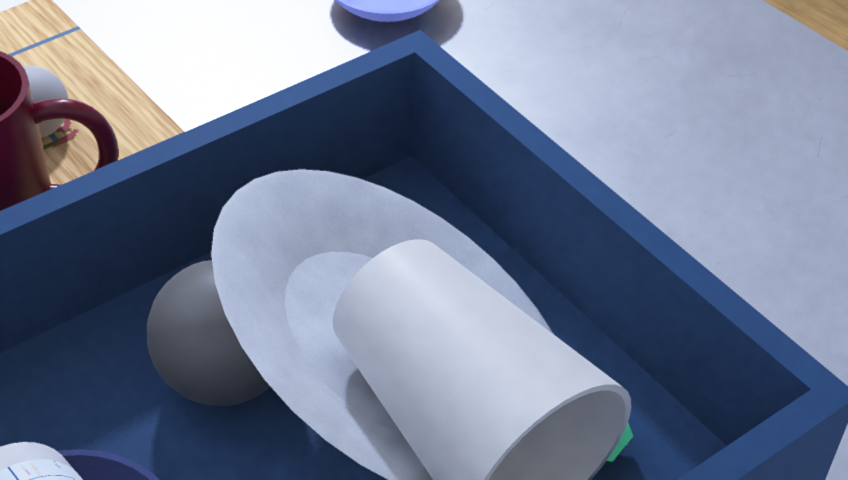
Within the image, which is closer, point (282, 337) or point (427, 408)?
point (427, 408)

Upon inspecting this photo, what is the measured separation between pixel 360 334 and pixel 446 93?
194 millimetres

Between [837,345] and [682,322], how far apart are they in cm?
10.8

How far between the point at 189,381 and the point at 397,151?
20.8cm

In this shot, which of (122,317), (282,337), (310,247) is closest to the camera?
(282,337)

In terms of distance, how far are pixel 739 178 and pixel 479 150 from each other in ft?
0.522

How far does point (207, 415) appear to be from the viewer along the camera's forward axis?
651 mm

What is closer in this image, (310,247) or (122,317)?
(310,247)

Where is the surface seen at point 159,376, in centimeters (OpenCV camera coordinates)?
(-12.5, 6.4, 66.7)

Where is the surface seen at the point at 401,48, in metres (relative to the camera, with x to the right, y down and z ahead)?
(-0.012, -0.099, 0.732)

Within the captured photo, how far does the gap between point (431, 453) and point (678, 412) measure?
17.0 cm

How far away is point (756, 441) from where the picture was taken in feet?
1.839

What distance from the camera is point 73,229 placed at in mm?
655

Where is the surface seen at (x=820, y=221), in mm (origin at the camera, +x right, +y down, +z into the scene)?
(213, -10, 758)

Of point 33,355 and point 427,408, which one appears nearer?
point 427,408

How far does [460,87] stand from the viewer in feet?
2.332

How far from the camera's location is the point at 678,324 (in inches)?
25.14

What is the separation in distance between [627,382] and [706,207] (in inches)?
5.38

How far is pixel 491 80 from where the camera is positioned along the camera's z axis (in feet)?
2.737

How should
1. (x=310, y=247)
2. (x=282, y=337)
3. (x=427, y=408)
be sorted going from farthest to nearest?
1. (x=310, y=247)
2. (x=282, y=337)
3. (x=427, y=408)

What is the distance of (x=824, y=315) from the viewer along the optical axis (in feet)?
2.331

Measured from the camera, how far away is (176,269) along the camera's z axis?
0.715m

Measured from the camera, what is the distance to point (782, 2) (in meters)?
2.044
